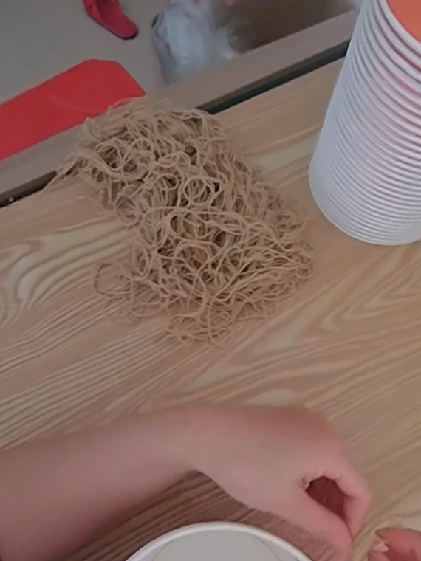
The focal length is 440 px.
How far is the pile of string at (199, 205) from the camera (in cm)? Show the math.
Edge pixels: (89, 120), (254, 315)
Physical size ~ 26.5 cm
Size in the image = sqrt((254 - 89)**2 + (315 - 120)**2) = 255 px
Distance from the camera = focal length * physical size / size in the image = 440 * 26.5 / 255 = 45.7 cm
